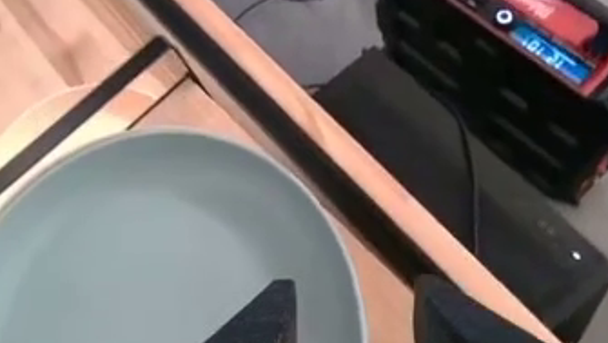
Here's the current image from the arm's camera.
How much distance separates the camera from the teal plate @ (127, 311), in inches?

9.9

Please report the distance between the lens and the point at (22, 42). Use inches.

21.2

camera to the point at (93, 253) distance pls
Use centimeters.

26.3

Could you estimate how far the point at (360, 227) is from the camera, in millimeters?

417

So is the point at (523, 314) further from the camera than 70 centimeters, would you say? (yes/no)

no

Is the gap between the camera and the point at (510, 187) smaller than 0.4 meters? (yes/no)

no

